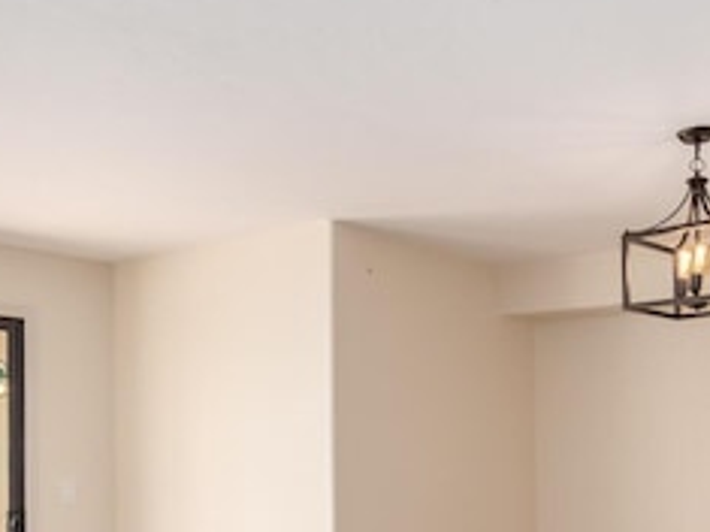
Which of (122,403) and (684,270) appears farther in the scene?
(122,403)

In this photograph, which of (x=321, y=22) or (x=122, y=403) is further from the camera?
(x=122, y=403)

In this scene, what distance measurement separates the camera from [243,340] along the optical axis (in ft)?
16.4

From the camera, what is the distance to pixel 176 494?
205 inches

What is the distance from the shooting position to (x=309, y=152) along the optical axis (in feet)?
12.0

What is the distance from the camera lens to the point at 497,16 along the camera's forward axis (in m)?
2.53

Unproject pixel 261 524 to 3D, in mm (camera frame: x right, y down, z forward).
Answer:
(-456, 1277, 4790)

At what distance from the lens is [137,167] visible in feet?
12.6

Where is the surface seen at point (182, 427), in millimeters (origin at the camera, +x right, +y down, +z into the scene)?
(-897, 866, 5237)

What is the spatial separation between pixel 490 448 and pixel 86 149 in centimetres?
296

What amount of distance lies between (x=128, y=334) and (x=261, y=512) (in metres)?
1.38

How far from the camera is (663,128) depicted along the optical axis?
11.0 ft

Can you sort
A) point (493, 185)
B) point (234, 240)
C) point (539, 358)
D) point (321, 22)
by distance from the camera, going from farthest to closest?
point (539, 358) → point (234, 240) → point (493, 185) → point (321, 22)

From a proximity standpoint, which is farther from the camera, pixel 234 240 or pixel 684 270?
pixel 234 240

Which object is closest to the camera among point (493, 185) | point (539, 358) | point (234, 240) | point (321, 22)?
point (321, 22)

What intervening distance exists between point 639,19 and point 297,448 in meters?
2.80

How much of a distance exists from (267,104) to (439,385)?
8.13 ft

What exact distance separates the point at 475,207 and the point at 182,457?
208cm

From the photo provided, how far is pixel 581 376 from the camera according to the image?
5849 mm

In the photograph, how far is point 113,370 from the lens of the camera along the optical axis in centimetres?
563

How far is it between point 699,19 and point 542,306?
10.4ft

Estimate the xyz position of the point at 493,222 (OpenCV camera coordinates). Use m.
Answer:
(0.67, -0.19, 4.70)

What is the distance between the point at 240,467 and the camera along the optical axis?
4937 millimetres
